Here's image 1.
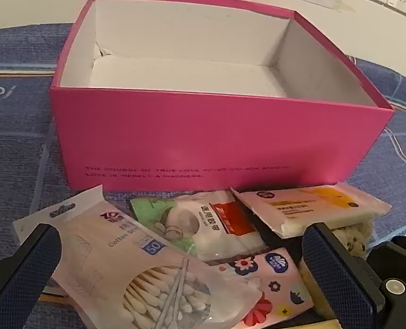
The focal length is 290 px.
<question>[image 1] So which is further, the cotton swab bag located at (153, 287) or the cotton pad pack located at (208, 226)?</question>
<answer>cotton pad pack</answer>
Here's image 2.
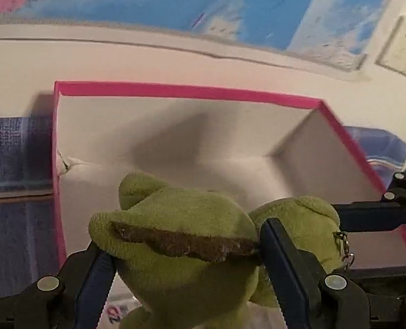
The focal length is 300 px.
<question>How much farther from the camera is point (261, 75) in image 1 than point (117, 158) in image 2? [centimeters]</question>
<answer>13.0</answer>
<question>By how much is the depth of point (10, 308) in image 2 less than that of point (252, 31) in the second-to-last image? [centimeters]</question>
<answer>32.7</answer>
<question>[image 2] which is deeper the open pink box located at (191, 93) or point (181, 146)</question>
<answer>point (181, 146)</answer>
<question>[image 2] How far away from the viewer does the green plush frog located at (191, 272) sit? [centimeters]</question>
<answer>10.3</answer>
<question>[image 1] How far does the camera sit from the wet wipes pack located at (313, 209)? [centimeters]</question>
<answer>22.6</answer>
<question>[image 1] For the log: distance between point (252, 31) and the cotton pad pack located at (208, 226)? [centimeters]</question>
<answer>30.3</answer>
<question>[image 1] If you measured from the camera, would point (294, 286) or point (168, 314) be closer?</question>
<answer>point (168, 314)</answer>
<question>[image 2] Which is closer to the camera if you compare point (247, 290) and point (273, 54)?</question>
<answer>point (247, 290)</answer>
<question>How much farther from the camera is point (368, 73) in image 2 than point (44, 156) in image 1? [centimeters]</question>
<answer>13.2</answer>
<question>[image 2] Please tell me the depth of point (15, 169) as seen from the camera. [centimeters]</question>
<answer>24.7</answer>
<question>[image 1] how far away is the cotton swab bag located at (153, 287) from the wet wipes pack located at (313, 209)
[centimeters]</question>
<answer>14.1</answer>
